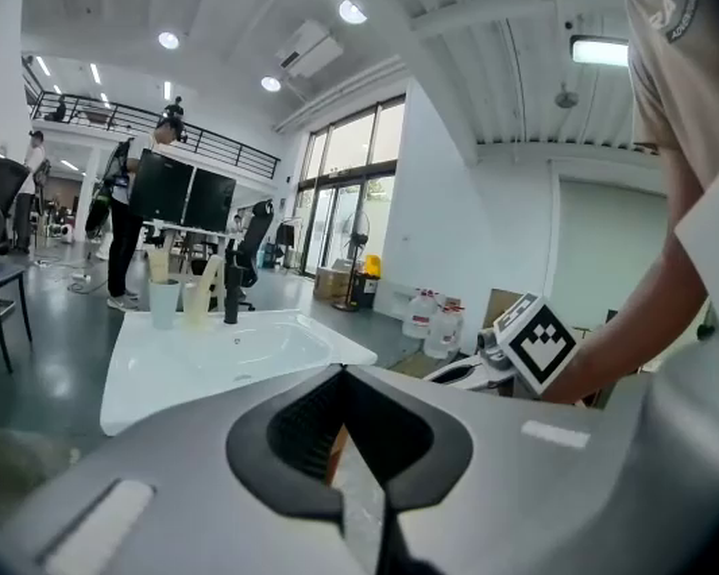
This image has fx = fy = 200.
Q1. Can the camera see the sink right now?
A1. Yep.

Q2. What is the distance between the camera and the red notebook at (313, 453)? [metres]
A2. Not in this picture.

